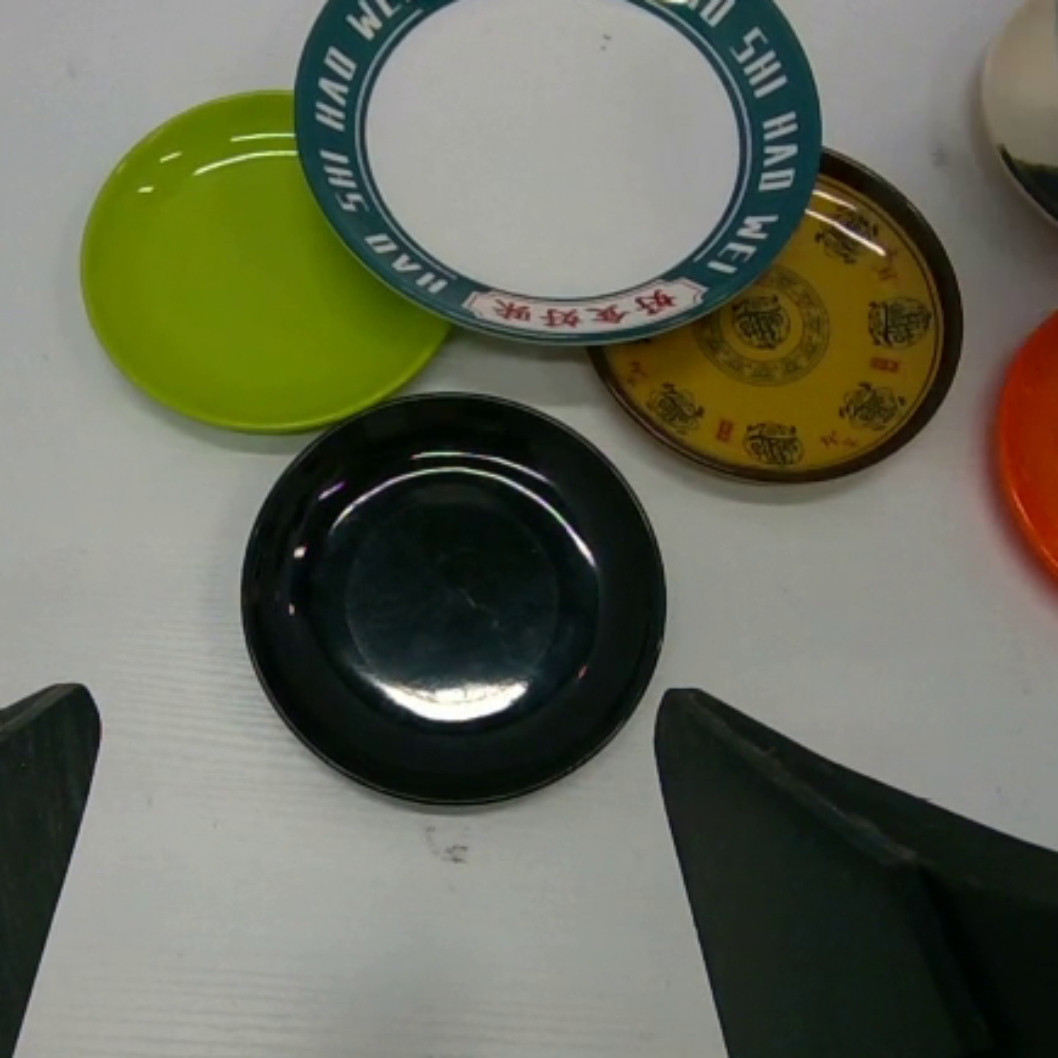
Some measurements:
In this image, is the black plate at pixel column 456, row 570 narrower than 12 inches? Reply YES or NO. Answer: YES.
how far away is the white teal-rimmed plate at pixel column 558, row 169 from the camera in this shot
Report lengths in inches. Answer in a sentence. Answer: It's about 15 inches away.
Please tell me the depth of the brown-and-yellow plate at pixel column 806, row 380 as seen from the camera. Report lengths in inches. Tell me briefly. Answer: 15 inches or so.
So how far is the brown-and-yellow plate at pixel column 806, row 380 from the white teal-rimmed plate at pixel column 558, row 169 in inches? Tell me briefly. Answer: approx 5 inches
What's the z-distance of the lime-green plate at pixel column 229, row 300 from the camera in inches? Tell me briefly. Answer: Looks like 15 inches.
